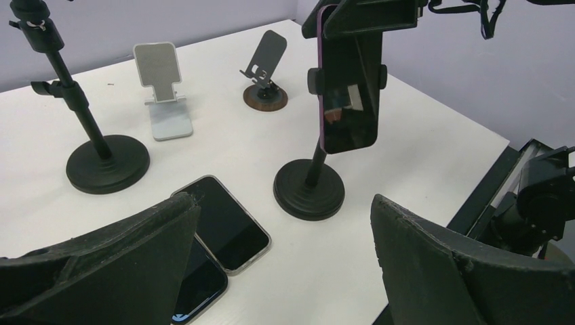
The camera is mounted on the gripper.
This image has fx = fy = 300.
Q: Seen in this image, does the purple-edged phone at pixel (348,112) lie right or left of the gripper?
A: right
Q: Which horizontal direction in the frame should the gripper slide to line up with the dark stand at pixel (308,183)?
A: right
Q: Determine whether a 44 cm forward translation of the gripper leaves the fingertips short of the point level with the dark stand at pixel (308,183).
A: No
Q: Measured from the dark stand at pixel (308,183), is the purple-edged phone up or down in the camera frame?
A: up
